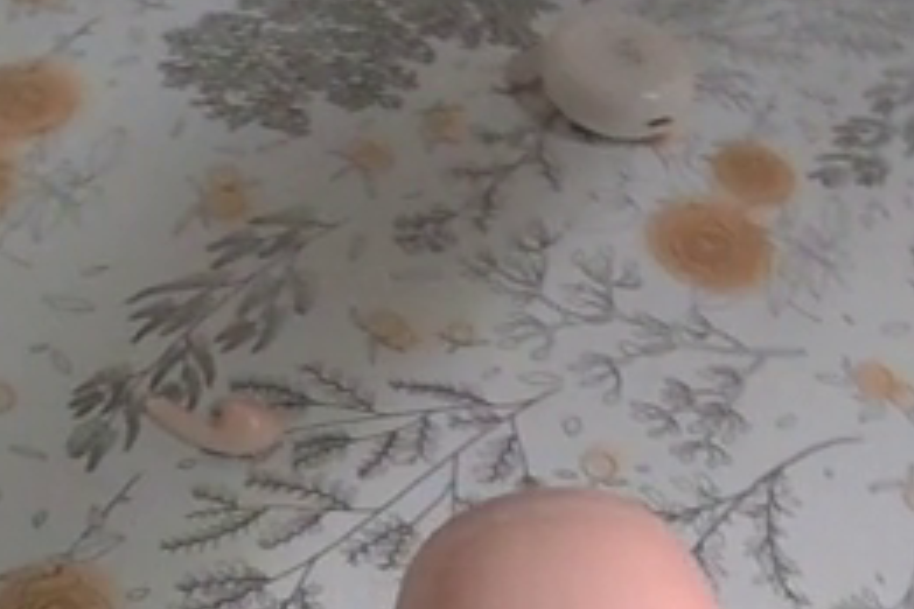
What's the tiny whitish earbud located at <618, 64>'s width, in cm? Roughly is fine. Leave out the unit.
5
